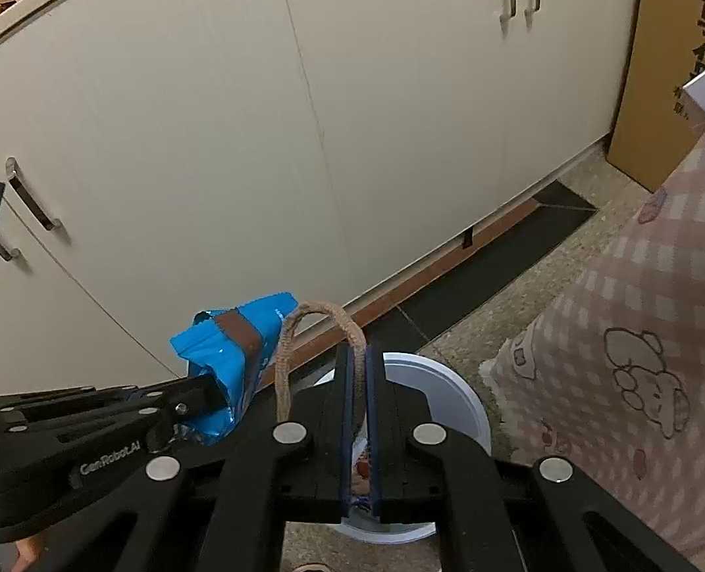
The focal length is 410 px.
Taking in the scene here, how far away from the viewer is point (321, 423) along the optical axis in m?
0.089

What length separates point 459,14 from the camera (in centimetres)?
47.2

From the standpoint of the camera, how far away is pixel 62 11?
236 mm

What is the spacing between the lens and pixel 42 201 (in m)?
0.347

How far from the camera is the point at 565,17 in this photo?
1.868 feet

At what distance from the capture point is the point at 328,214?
61.6 centimetres

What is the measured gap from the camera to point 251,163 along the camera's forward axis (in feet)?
1.578

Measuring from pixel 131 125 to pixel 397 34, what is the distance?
0.347 meters

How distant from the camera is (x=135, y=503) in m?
0.058

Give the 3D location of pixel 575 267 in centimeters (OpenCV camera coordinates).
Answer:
(52.3, -3.6, 85.0)

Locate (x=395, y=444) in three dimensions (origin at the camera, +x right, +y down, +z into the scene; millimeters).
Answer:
(9, 34, 82)

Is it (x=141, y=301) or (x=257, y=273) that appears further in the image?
(x=257, y=273)

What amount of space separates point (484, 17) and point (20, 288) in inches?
29.91

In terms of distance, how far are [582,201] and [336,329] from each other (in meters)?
0.735

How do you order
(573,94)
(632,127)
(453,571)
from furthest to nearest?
(632,127)
(573,94)
(453,571)

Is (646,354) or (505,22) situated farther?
(505,22)

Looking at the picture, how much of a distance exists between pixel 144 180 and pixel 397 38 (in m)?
0.366

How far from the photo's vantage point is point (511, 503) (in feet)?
0.213

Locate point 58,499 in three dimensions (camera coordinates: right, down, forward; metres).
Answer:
(-0.079, 0.060, 0.077)

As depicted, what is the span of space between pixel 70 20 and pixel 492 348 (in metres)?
0.853

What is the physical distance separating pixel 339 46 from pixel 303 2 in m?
0.077

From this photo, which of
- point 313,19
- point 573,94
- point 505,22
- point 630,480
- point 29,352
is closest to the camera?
point 630,480

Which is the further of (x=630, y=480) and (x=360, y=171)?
(x=360, y=171)
